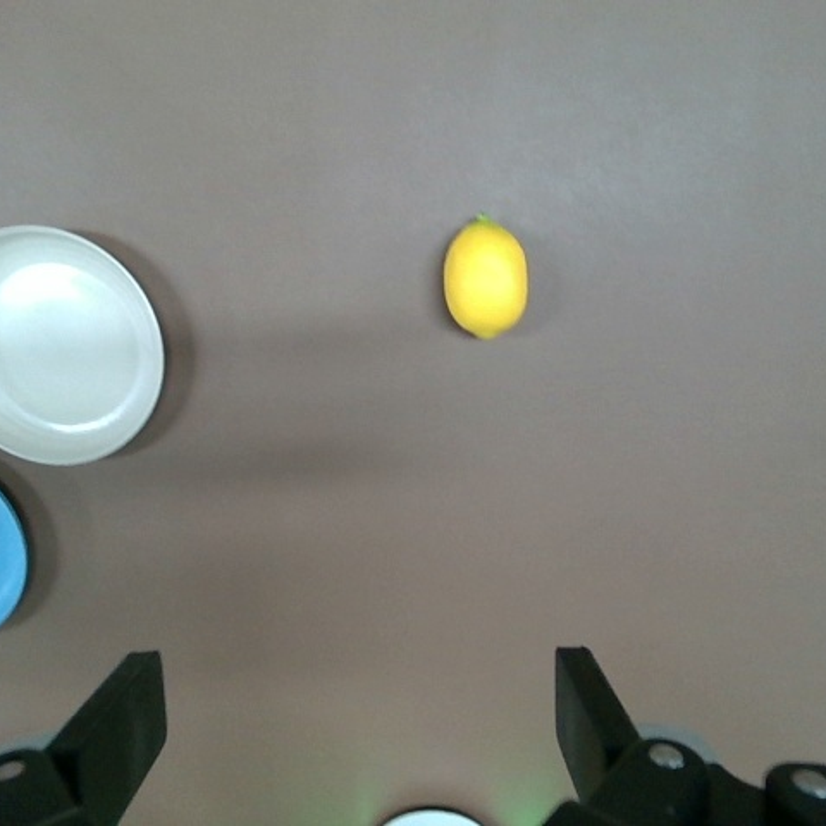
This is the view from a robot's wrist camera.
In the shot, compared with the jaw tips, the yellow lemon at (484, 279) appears higher.
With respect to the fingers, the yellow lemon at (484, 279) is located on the right.
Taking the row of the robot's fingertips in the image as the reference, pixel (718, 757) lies below it.
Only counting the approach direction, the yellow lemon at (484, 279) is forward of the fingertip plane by 14 in.
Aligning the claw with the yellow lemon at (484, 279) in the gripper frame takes 3 in right and 5 in up.
